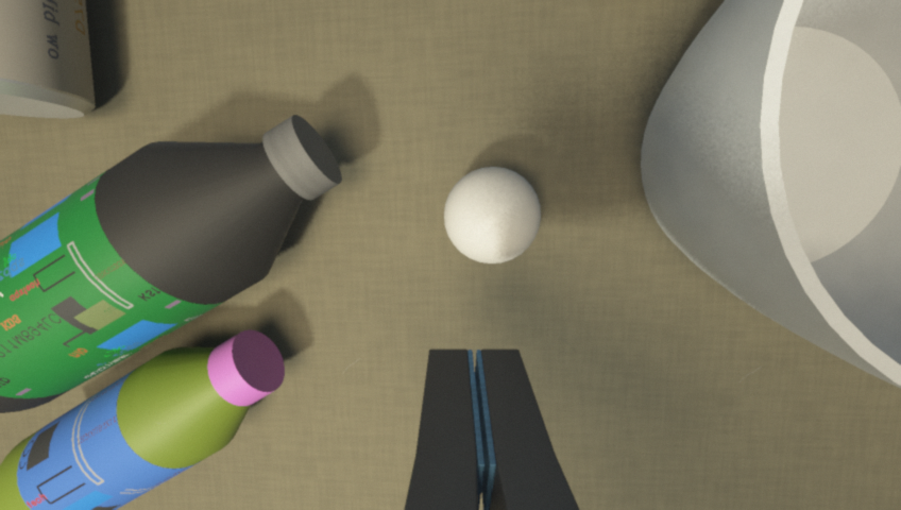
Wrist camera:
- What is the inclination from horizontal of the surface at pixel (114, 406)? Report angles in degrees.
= 37
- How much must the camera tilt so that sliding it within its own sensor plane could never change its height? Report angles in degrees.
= 9
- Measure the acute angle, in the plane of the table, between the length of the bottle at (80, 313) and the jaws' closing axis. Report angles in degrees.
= 30
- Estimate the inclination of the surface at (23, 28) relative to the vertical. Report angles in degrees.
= 17
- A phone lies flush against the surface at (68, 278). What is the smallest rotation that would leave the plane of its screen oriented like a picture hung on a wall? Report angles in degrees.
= 84
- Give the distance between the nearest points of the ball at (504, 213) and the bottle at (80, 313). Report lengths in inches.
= 1.7
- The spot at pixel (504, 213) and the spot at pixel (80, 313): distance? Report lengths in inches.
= 6.1
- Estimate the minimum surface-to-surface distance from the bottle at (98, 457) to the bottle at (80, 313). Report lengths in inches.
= 0.2
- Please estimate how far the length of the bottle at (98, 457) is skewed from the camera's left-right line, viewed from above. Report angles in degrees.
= 31
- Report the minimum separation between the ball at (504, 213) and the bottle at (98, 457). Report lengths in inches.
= 4.0
